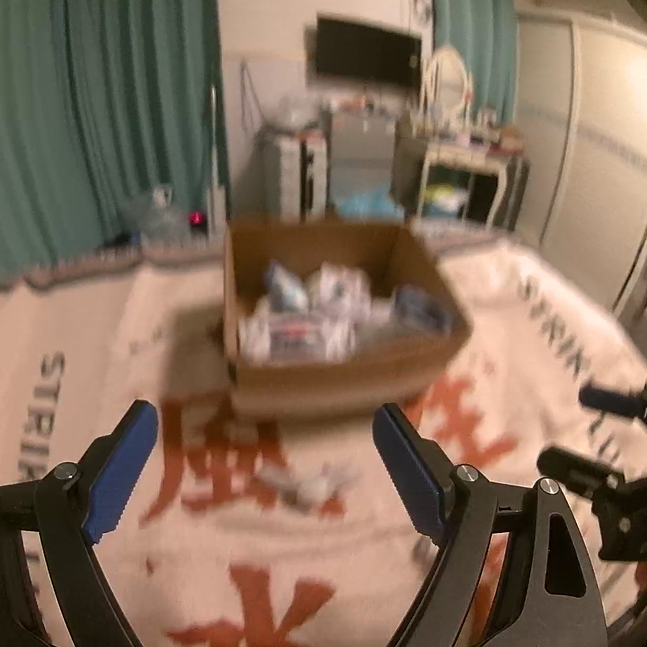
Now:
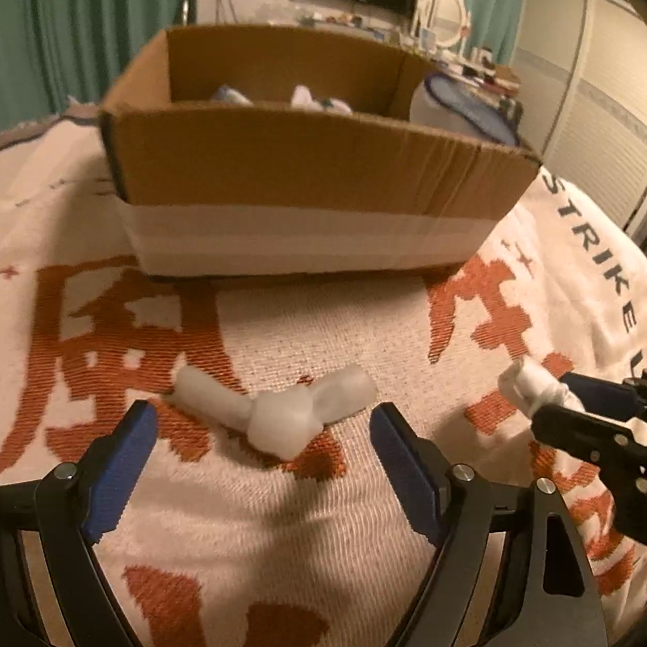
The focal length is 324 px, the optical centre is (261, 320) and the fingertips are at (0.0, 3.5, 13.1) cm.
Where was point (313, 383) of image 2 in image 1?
[330, 470]
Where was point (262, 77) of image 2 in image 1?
[298, 257]
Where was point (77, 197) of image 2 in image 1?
[178, 348]
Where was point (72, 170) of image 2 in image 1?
[165, 320]
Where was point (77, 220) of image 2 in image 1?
[180, 365]
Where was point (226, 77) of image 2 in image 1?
[272, 256]
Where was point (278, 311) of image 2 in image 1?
[313, 433]
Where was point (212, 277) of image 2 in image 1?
[276, 415]
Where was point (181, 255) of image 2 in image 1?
[260, 409]
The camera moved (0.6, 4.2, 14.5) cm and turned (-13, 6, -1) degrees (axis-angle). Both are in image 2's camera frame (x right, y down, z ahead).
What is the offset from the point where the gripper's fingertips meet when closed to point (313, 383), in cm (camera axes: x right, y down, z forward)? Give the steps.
In image 1: (330, 470)
Lens distortion: too large to triangulate
Depth ≈ 14.0 cm
Right of the camera = (x - centre x) × depth / focal length = (313 - 261) × 14.0 / 324 = 2.2 cm
Down from the camera = (y - centre y) × depth / focal length = (383 - 320) × 14.0 / 324 = 2.7 cm
Offset = (right, down, depth) - fingertips = (2.2, 2.7, 14.0) - (0.0, 3.5, 13.1) = (2.2, -0.8, 0.9) cm
Between the fingers? maybe
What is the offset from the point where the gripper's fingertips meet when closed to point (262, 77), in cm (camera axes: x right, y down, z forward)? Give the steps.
In image 1: (298, 257)
Lens distortion: too large to triangulate
Depth ≈ 21.6 cm
Right of the camera ≈ 0.1 cm
Down from the camera ≈ -20.6 cm
Offset = (right, down, depth) - fingertips = (0.1, -20.6, 21.6) - (0.0, 3.5, 13.1) = (0.1, -24.1, 8.5) cm
Between the fingers? no
